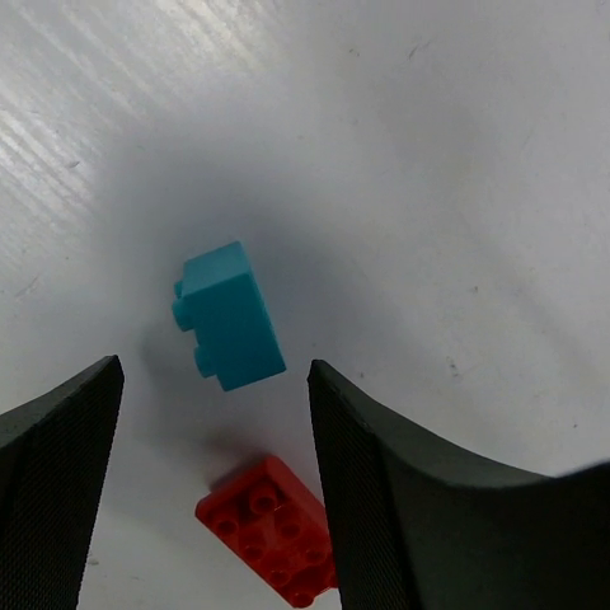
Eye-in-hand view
Sideways, where's the small teal square plastic brick at <217, 304> compared to the fingertips? 0.1 in to the right
From where this photo was taken, how far away is the small teal square plastic brick at <217, 304>? around 5.1 in
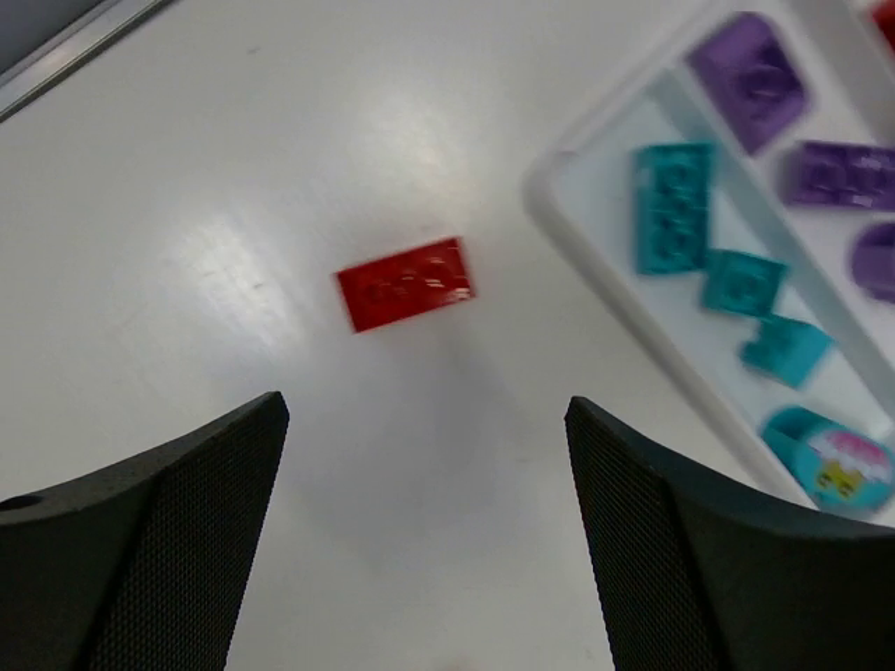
Sideways, where's the tray at <582, 203> compared to the fingertips? 2.9 in to the right
From where this photo was taken, how far away is the purple studded brick at <753, 84>? around 10.3 in
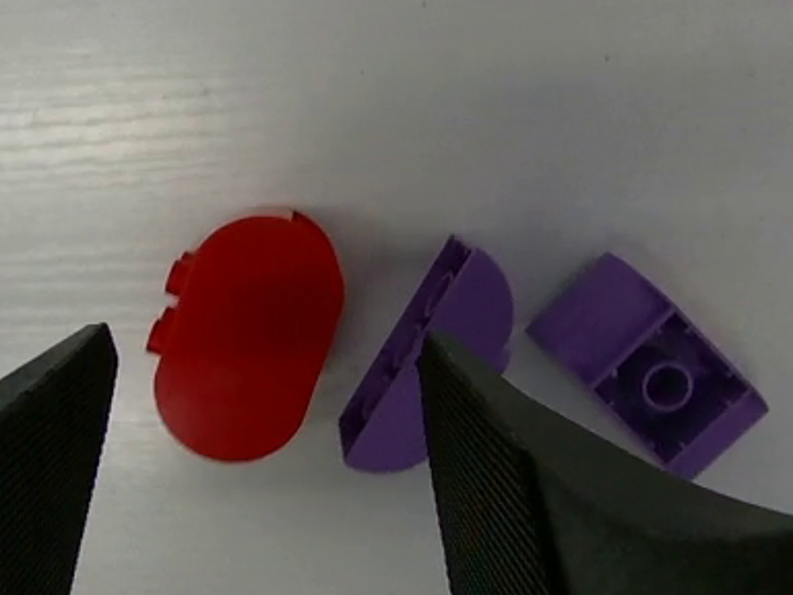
From where this photo was taken, how far away is the rounded red lego at <244, 341>? around 7.6 in
